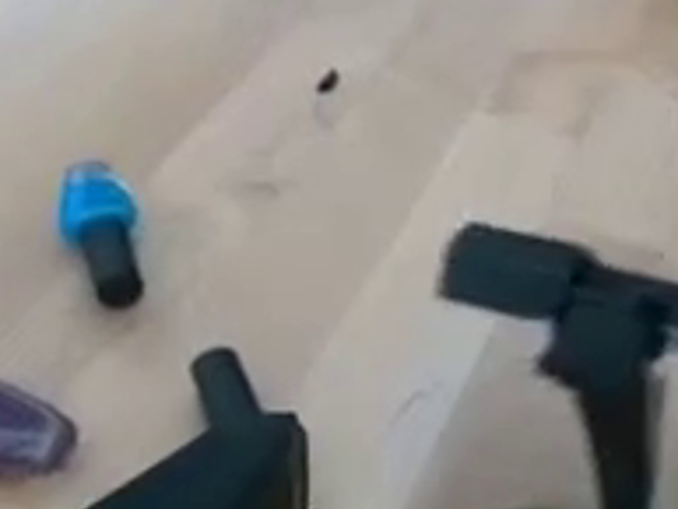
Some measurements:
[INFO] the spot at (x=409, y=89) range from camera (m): 0.474
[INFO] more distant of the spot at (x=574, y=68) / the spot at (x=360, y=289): spot at (x=574, y=68)
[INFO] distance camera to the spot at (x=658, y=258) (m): 0.403
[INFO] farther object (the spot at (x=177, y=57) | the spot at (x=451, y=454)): spot at (x=177, y=57)
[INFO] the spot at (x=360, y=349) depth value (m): 0.369
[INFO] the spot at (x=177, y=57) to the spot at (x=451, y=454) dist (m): 0.227
